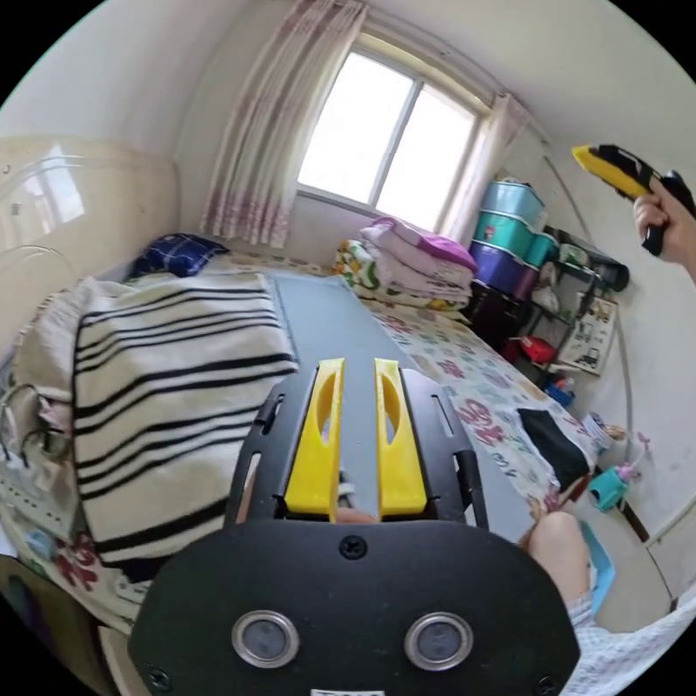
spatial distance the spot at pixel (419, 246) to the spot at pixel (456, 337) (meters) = 0.8
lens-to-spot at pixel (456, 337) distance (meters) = 1.8
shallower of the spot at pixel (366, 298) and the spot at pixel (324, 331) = spot at pixel (324, 331)
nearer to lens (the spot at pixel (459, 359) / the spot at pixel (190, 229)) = spot at pixel (459, 359)
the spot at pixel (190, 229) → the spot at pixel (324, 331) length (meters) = 1.9
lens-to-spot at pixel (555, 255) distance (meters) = 2.1
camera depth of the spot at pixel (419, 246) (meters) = 1.8
